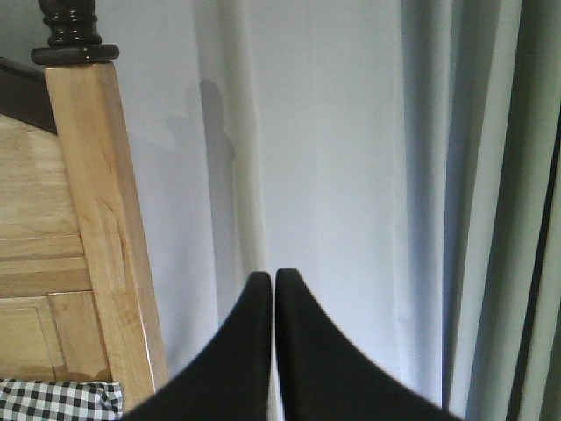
* **3D dist the point at (107, 283) to the point at (41, 100):** 246 millimeters
* **closer one (the point at (107, 283), the point at (466, 282)):** The point at (107, 283)
* **estimated 3D distance, the point at (31, 388) to the point at (119, 275):** 228 millimeters
* **distant one of the point at (41, 100), the point at (114, 353):** The point at (114, 353)
